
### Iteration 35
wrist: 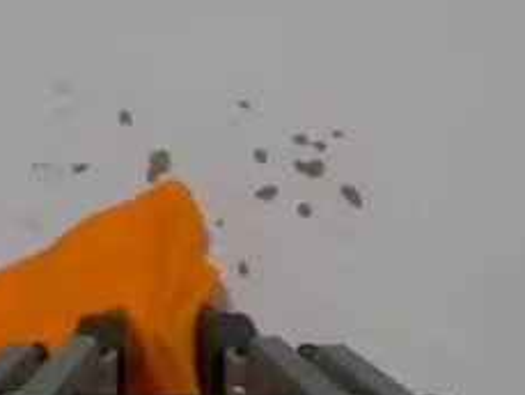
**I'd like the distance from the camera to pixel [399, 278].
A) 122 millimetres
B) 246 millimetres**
B)

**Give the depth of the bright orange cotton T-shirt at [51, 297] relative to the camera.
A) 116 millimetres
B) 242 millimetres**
B)

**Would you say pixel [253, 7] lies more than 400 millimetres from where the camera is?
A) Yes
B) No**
B)

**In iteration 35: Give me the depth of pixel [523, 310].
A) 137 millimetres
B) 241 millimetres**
B)


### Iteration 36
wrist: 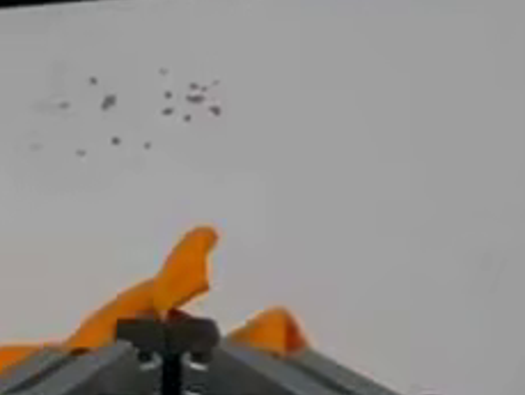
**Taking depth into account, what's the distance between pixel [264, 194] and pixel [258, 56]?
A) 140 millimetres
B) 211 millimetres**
A)

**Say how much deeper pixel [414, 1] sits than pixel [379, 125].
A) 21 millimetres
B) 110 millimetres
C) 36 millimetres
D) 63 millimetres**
B)


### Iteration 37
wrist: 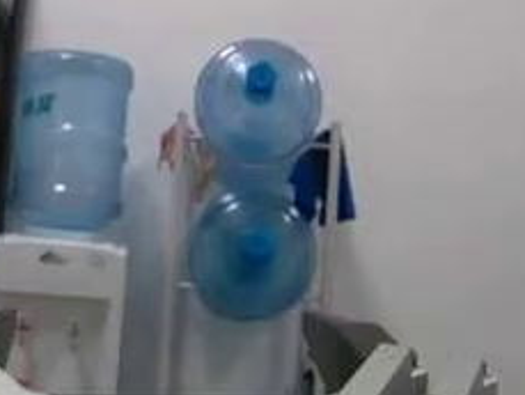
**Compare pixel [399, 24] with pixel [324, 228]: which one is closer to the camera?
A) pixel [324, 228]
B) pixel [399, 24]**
A)

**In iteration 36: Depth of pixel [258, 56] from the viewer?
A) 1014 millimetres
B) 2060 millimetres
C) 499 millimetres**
C)

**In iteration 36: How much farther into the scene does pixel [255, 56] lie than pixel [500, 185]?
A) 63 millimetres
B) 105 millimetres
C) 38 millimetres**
B)

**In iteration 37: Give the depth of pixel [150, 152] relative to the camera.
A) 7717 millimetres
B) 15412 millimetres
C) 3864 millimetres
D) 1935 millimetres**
D)

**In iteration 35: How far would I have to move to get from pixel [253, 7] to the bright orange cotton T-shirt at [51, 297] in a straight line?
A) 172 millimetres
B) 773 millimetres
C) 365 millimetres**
A)

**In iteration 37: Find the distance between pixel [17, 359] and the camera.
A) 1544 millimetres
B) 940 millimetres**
A)

